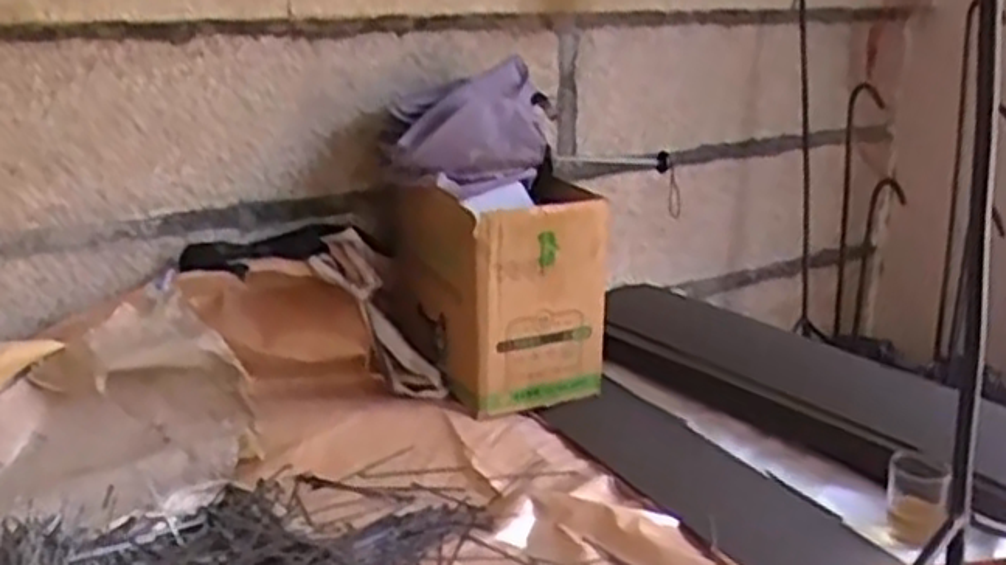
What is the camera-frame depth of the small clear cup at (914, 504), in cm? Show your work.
Opposite edges: (921, 454), (910, 546)
Physical span across the view ≈ 9.0 cm
Span in pixels = √((921 − 910)² + (546 − 454)²) = 93 px
Focal length ≈ 980 px
Depth = focal length × physical span / span in pixels = 980 × 9.0 / 93 = 94.8 cm
